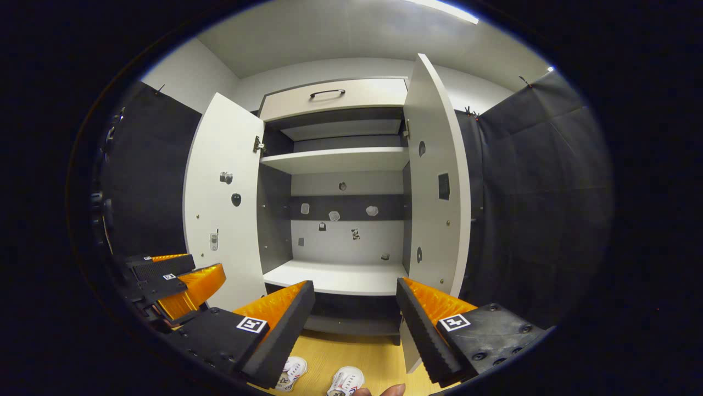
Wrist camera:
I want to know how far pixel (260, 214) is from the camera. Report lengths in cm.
Somewhere near 53.1 centimetres.
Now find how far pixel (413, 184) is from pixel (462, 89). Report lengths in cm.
Roughly 148.1 centimetres.
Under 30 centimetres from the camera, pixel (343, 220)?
No
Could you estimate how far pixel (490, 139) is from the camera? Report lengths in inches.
33.0 inches, roughly.
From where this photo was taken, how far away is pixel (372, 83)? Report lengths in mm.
Estimated at 470 millimetres.
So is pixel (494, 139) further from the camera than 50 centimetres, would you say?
Yes
